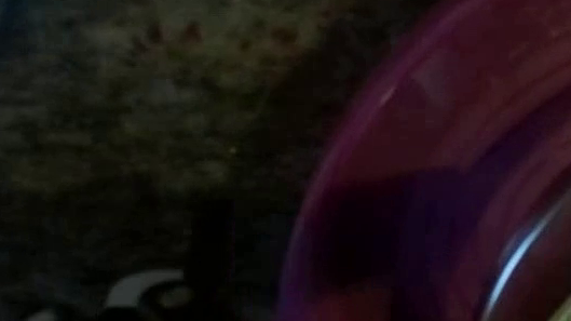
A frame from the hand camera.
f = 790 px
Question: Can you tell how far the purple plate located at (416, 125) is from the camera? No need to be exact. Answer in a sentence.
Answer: From where the picture was taken, the purple plate located at (416, 125) is about 17 centimeters away.

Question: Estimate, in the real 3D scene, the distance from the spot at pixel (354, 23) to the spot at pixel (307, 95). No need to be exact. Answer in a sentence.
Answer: Between the spot at pixel (354, 23) and the spot at pixel (307, 95), the distance is 2 centimeters.

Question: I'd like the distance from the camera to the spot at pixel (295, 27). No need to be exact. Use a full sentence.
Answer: The distance between the camera and the spot at pixel (295, 27) comes out to 17 centimeters.

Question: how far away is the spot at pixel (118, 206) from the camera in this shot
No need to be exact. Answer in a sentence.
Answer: The camera is separated from the spot at pixel (118, 206) by 18 centimeters.

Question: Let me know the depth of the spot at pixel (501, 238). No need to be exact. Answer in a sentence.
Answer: The spot at pixel (501, 238) lies at roughly 18 centimeters from the camera.

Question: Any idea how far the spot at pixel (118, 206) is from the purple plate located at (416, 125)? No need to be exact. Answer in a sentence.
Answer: The direct distance between the spot at pixel (118, 206) and the purple plate located at (416, 125) works out to 7 centimeters.

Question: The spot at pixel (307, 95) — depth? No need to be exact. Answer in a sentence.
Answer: The distance between the lens and the spot at pixel (307, 95) is 18 centimeters.

